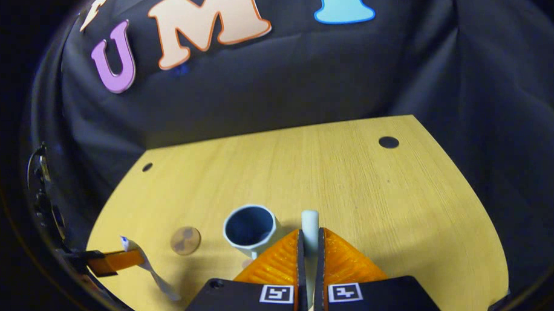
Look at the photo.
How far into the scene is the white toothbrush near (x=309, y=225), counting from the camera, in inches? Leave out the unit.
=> 5.2
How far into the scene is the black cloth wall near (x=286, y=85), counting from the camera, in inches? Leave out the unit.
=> 20.7
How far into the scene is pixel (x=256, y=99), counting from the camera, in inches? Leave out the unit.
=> 22.3
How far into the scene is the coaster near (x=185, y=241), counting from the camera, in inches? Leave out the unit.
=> 13.4
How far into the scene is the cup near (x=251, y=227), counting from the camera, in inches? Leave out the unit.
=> 11.2
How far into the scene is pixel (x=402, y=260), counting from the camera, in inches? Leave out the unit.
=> 7.9
